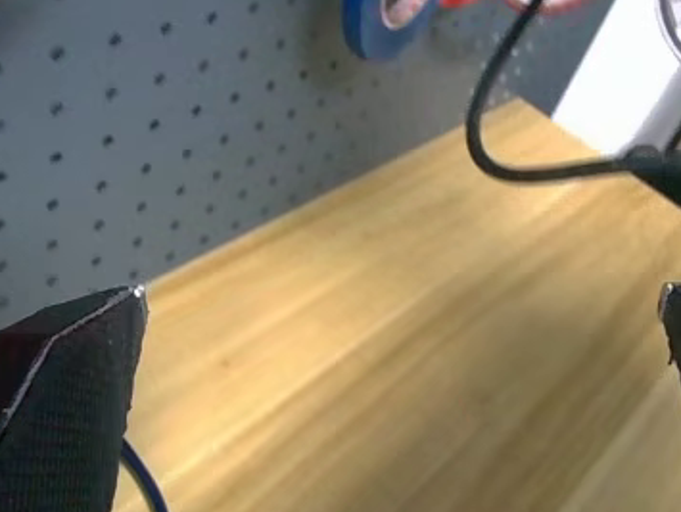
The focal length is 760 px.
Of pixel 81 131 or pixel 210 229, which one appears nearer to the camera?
pixel 81 131

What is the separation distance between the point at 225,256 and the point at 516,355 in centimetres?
17.9

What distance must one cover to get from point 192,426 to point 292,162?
166mm

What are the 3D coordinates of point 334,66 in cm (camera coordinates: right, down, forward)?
(-0.3, -10.4, 40.7)

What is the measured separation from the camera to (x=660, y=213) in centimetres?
59.4

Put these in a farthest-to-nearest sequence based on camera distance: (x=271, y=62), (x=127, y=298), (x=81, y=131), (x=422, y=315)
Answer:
1. (x=422, y=315)
2. (x=271, y=62)
3. (x=81, y=131)
4. (x=127, y=298)

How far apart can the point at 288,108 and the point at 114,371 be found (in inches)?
12.61

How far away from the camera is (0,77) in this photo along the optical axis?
25.7cm

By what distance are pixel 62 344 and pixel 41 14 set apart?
0.210 m

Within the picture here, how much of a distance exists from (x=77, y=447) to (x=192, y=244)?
0.342 meters

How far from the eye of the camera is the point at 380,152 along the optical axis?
1.695 feet

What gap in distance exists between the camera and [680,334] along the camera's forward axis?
0.337ft

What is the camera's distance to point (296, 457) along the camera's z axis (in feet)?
1.165

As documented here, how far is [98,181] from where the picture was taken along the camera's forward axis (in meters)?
0.328

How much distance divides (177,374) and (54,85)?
157 millimetres

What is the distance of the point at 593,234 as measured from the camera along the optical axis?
544mm

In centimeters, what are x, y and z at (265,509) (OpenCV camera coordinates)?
(-3.3, 11.3, 33.3)

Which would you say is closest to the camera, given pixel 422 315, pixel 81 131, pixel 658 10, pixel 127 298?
pixel 127 298

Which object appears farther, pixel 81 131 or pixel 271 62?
pixel 271 62

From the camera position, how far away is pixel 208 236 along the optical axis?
1.390 feet

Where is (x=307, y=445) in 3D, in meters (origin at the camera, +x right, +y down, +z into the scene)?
(-0.016, 0.091, 0.361)

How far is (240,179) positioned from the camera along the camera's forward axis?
0.409m

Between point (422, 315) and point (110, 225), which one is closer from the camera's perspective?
point (110, 225)
